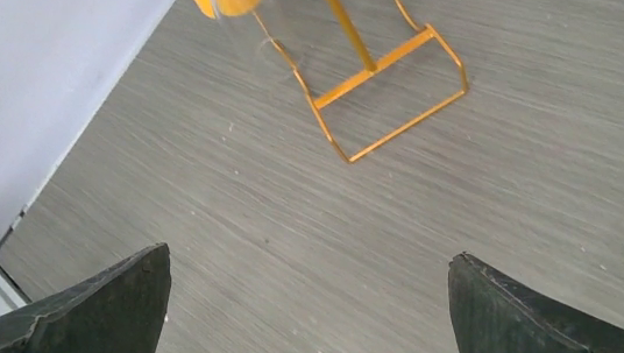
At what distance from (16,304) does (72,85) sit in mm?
344

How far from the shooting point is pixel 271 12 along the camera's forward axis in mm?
465

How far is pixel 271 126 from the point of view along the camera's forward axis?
0.628m

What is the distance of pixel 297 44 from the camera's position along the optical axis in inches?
26.01

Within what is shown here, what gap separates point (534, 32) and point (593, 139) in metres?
0.139

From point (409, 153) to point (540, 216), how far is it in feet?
0.481

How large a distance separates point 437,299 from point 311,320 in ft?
0.421

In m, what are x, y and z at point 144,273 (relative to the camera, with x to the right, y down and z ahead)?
(-0.043, 0.025, 0.128)

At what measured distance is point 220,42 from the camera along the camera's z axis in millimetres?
723

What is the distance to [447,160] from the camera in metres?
0.519

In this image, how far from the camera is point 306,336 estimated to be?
0.500 metres

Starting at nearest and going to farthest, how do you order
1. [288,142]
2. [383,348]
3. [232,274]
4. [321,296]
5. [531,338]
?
1. [531,338]
2. [383,348]
3. [321,296]
4. [232,274]
5. [288,142]

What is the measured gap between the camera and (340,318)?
0.495 m

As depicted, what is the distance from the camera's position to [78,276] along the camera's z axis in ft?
2.134

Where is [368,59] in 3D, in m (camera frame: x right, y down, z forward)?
(0.058, -0.119, 0.523)

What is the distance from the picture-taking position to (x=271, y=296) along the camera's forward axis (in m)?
0.534

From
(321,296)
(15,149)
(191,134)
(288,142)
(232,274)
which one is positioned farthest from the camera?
(15,149)

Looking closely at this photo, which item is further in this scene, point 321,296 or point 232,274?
point 232,274

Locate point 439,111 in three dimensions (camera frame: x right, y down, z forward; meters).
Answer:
(0.137, -0.070, 0.546)

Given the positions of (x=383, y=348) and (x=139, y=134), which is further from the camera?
(x=139, y=134)

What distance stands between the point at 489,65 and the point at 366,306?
0.288 metres

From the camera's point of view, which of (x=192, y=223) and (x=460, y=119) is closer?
(x=460, y=119)
